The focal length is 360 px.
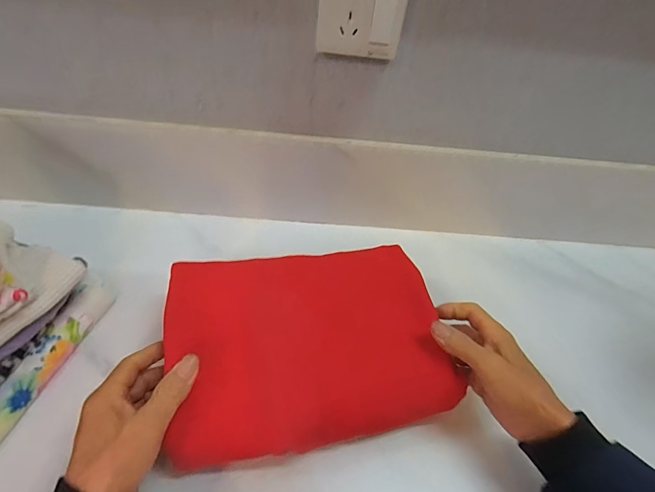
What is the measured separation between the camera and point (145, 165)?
495 mm

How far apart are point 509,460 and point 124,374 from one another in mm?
362

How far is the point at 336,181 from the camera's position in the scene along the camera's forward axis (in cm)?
51.3

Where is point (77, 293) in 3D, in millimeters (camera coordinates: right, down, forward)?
(-286, 54, 414)

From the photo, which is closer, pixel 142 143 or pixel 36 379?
pixel 36 379

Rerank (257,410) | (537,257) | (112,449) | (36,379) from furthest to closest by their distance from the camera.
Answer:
(537,257), (36,379), (257,410), (112,449)

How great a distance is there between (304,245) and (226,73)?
0.259 meters

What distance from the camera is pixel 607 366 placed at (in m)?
0.493

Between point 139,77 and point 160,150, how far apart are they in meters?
0.090

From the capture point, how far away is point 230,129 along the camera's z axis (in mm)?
465

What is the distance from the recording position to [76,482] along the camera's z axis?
0.766ft

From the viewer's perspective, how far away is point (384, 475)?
13.40 inches

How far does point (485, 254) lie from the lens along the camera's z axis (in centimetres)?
55.6

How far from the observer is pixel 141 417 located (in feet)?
0.850

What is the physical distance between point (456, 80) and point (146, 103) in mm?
376

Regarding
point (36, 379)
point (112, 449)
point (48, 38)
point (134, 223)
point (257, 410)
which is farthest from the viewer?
point (134, 223)

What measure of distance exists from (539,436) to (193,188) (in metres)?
0.488

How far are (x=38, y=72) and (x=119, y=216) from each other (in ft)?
0.613

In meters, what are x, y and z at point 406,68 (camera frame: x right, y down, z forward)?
(0.089, -0.198, 0.406)

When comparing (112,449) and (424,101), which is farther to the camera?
(424,101)

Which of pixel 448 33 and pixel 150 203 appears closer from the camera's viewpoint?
pixel 448 33

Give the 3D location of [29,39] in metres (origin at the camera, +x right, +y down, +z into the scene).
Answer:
(-0.333, -0.231, 0.404)

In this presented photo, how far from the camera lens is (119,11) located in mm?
380
